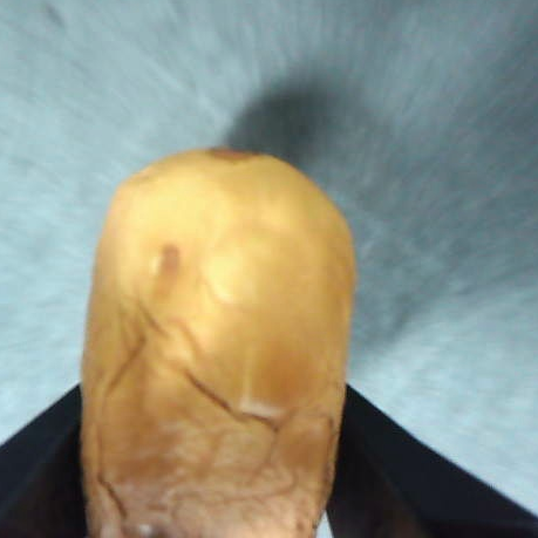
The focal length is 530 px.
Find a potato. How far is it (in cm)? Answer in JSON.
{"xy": [220, 302], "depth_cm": 7.9}
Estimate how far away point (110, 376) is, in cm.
8.4
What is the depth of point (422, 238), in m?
0.143
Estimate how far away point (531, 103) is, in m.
0.129
